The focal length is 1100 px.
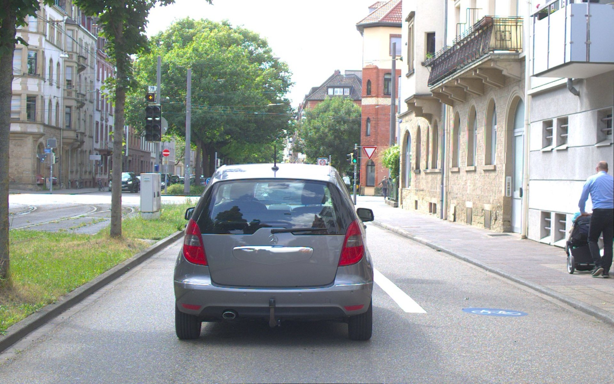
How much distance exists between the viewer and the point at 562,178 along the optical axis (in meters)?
24.2

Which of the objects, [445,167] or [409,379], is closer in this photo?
[409,379]

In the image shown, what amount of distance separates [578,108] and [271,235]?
15422 mm

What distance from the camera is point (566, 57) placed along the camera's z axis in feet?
65.5

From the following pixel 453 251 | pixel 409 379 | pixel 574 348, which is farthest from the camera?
pixel 453 251

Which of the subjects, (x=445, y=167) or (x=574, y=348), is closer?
(x=574, y=348)

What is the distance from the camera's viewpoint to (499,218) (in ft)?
102

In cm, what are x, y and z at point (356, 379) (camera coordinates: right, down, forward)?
(38, 141, 814)

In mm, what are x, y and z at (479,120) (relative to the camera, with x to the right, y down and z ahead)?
(5600, -2151, 35113)

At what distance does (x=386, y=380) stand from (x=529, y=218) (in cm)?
2124

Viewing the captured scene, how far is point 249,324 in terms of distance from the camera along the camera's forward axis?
9.17 metres

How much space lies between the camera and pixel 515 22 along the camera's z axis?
90.1ft

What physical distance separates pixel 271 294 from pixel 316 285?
386 mm

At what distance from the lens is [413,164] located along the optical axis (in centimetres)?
5324

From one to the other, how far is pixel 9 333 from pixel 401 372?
138 inches

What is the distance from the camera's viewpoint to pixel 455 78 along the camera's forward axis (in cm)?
3464

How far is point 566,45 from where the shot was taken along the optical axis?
19980mm

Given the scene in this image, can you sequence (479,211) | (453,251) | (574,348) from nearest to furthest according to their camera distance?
1. (574,348)
2. (453,251)
3. (479,211)

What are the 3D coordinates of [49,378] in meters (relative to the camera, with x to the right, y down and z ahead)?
(-1.88, 1.39, 8.06)

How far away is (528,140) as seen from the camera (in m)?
28.8

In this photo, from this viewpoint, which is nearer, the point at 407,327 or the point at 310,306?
the point at 310,306

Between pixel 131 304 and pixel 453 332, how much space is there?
383cm

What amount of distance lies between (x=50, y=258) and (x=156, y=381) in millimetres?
10385
